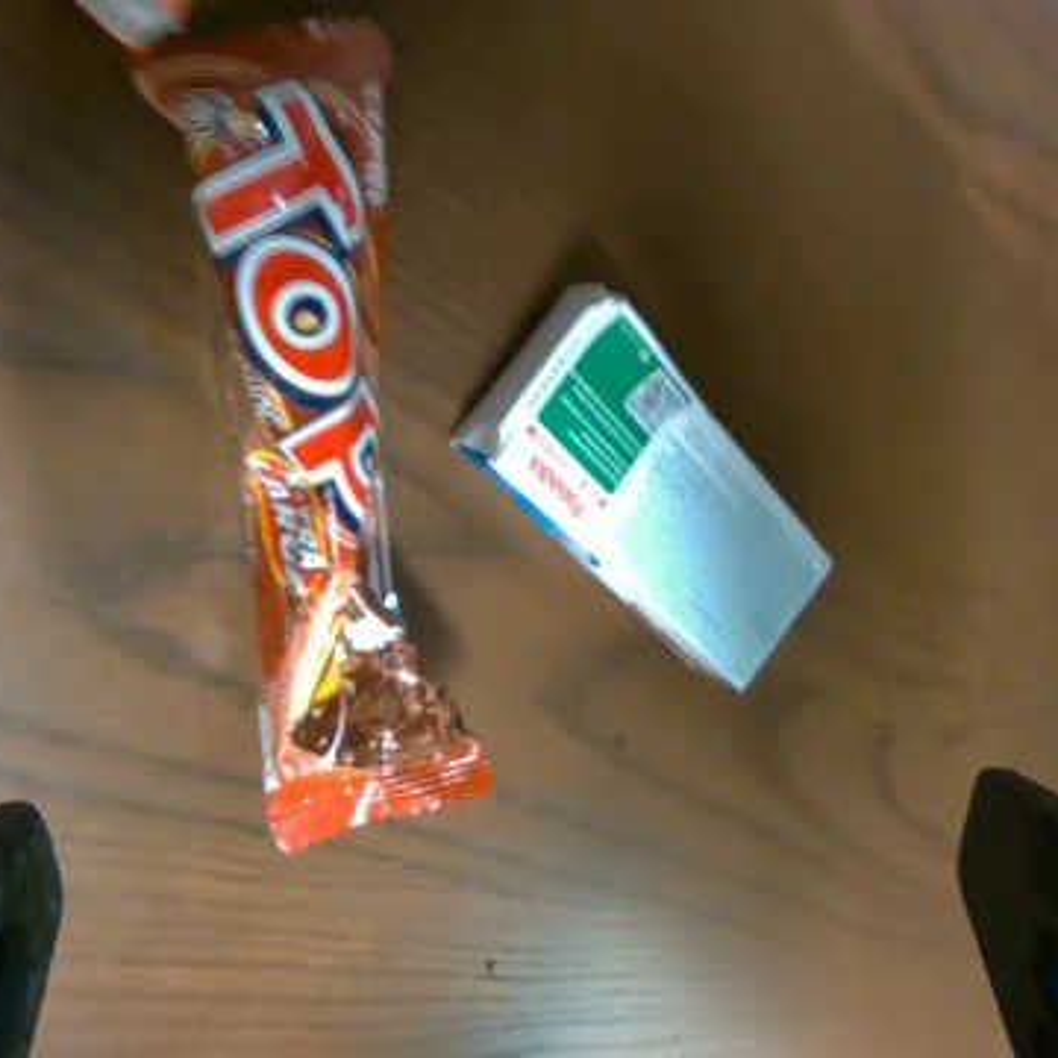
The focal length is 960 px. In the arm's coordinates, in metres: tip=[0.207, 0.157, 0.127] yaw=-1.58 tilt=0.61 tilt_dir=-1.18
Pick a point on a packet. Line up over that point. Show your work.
Packet: at (271, 92)
Spot straight below the gripper: (150, 574)
Error right in the picture ≈ 0.021 m
Error up in the picture ≈ 0.096 m
Picture right, in the arm's axes = (cos(yaw), sin(yaw)) = (cos(-1.58), sin(-1.58)) = (-0.009, -1.000)
Picture up, in the arm's axes = (-sin(yaw), cos(yaw)) = (1.000, -0.009)
Move = error right × picture right + error up × picture up = 0.021 × (-0.009, -1.000) + 0.096 × (1.000, -0.009) = (0.096, -0.022) m
Goal = tip + move = (0.207, 0.157) + (0.096, -0.022) = (0.303, 0.135) m
Distance to move = √(0.096² + (-0.022)²) = 0.098 m
Lined up to begin with (within 0.02 m)? 0.098 ≥ 0.02, so no
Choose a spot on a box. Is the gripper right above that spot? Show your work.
Box: at (592, 427)
Spot straight below the gripper: (150, 574)
Error right in the picture ≈ 0.102 m
Error up in the picture ≈ 0.030 m
Picture right, in the arm's axes = (cos(yaw), sin(yaw)) = (cos(-1.58), sin(-1.58)) = (-0.009, -1.000)
Picture up, in the arm's axes = (-sin(yaw), cos(yaw)) = (1.000, -0.009)
Move = error right × picture right + error up × picture up = 0.102 × (-0.009, -1.000) + 0.030 × (1.000, -0.009) = (0.029, -0.102) m
Goal = tip + move = (0.207, 0.157) + (0.029, -0.102) = (0.236, 0.055) m
Distance to move = √(0.029² + (-0.102)²) = 0.106 m
Lined up (within 0.02 m)? 0.106 ≥ 0.02, so no
